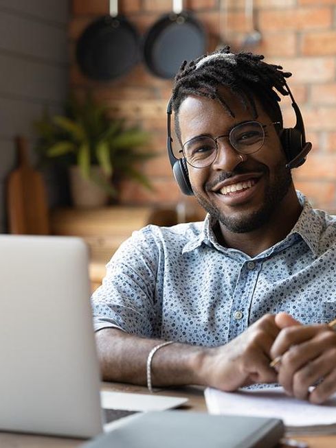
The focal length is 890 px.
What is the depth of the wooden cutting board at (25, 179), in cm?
333.2
